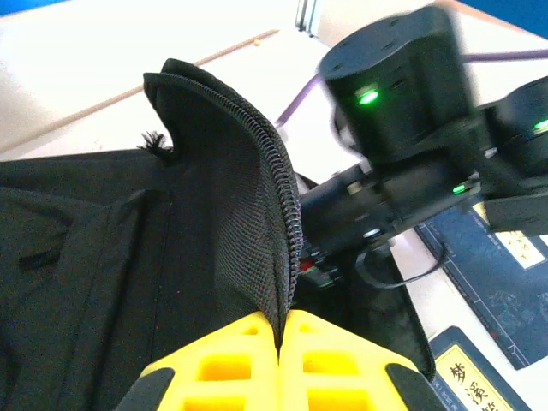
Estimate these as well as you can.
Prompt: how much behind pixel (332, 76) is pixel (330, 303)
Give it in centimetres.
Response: 10.2 cm

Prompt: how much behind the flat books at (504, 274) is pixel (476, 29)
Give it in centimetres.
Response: 17.9 cm

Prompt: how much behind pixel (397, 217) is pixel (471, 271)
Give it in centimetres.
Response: 17.2 cm

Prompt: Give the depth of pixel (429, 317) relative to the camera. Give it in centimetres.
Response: 34.7 cm

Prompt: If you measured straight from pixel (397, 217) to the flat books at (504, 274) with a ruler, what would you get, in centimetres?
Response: 26.4 cm

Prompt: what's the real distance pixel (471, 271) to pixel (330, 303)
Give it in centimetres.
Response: 20.9 cm

